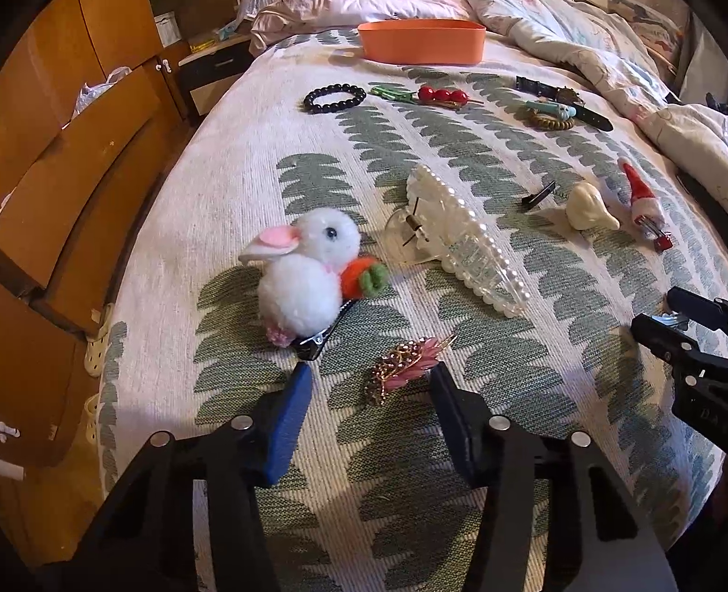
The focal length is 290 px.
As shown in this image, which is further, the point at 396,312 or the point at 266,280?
the point at 396,312

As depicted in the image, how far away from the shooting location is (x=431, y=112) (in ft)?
0.78

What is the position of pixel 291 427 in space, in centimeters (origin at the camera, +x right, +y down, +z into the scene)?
(-2.3, 4.1, 8.2)

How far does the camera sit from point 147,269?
0.573 feet

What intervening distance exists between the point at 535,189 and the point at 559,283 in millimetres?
81

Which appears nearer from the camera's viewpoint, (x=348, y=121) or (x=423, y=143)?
(x=423, y=143)

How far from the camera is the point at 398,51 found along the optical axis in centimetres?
30.7

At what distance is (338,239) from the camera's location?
0.12 metres

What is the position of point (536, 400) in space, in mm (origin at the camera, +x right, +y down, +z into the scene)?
(78, 48, 108)

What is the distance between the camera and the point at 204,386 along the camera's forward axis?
0.12 m

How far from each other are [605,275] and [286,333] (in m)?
0.19

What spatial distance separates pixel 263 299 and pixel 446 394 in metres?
0.08

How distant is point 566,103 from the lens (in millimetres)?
244

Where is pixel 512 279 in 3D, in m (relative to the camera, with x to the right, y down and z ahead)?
(0.072, -0.008, 0.127)

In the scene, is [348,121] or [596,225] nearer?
[596,225]

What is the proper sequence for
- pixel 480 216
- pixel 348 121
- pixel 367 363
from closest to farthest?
pixel 367 363
pixel 480 216
pixel 348 121

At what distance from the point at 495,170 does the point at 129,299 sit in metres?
0.30

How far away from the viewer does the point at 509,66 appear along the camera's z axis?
1.044ft

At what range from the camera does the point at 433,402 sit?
0.10 metres

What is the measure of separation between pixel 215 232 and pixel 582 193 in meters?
0.24

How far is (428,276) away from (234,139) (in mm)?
227

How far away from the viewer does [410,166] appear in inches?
7.55

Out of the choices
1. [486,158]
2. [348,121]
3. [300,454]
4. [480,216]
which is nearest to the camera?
[300,454]
